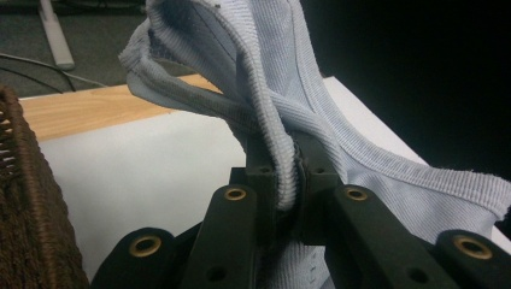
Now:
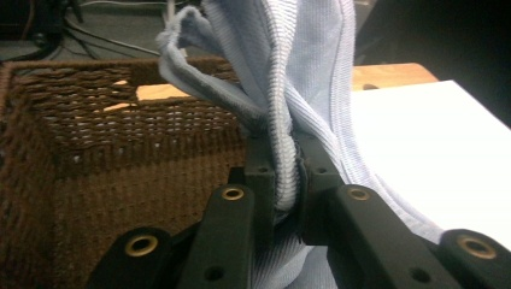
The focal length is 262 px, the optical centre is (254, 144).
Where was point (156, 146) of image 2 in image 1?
out of view
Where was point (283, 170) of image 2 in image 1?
moved
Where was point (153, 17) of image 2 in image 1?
[27, 16]
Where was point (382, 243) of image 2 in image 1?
on the gripper
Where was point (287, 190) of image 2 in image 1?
moved
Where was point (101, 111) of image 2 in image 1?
out of view
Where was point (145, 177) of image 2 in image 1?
out of view
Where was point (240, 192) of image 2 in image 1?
on the gripper
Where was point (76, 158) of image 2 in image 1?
out of view
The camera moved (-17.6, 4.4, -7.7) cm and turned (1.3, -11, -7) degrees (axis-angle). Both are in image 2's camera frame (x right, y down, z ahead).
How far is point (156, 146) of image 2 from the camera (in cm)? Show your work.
In image 1: out of view, so can't triangulate
Estimated depth ≈ 32.0 cm
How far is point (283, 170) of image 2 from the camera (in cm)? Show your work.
In image 1: it moved, so can't triangulate
Estimated depth ≈ 8.7 cm
